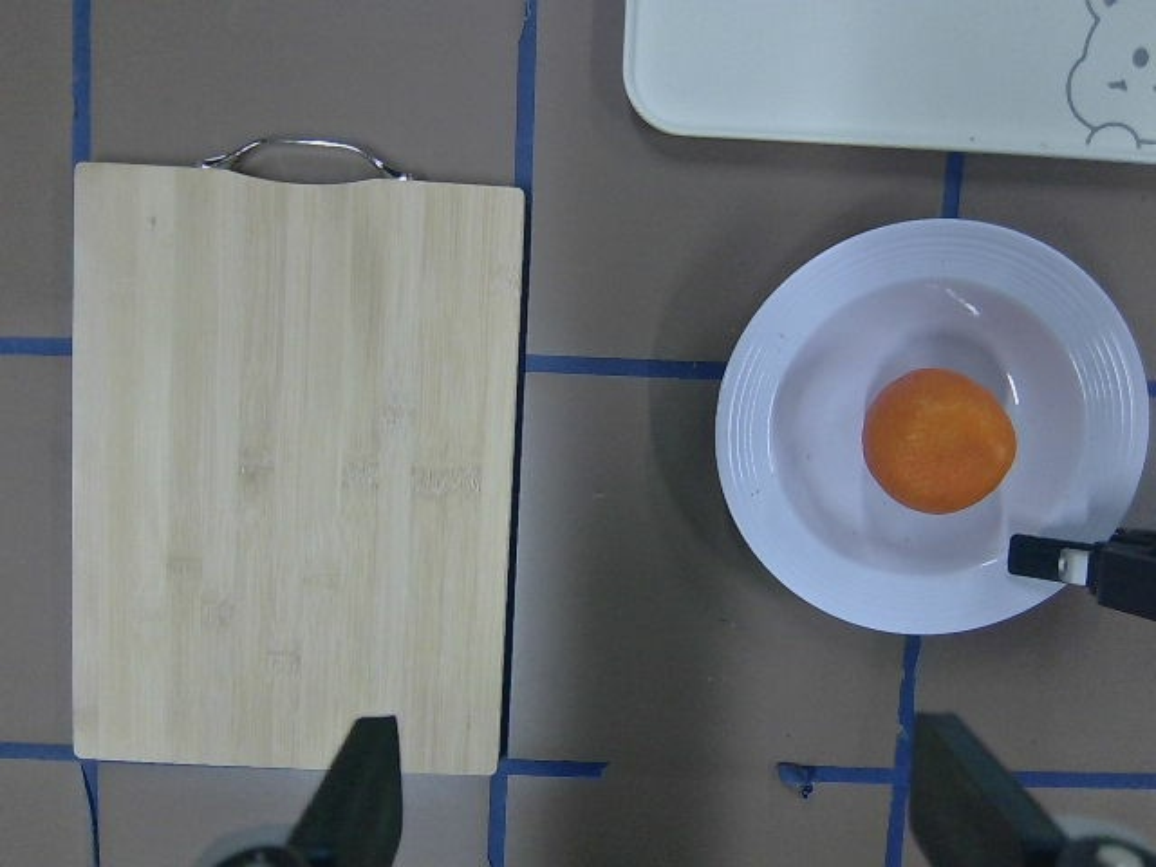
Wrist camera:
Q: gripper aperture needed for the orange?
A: 7.4 centimeters
